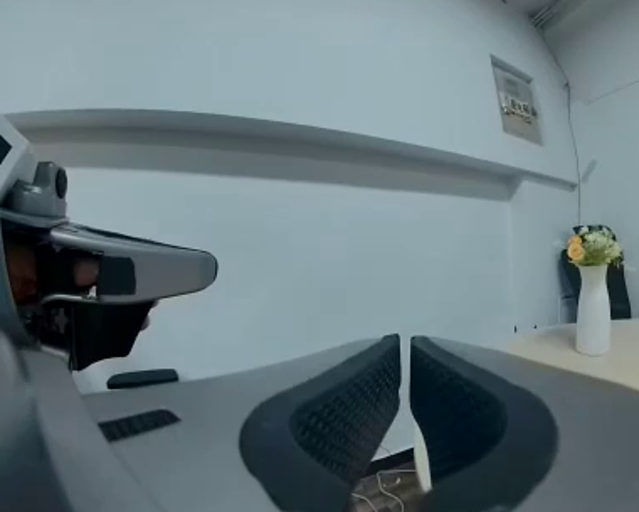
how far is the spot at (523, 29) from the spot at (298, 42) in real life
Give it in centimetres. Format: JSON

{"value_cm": 195.6}

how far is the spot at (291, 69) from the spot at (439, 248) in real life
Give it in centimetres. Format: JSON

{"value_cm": 99.6}

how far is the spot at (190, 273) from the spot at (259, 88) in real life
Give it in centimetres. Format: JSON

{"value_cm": 86.1}

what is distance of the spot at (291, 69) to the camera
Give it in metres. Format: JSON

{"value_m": 0.809}

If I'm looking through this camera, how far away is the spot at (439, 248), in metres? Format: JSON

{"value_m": 1.102}

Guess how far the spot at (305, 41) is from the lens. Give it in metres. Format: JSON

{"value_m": 0.812}

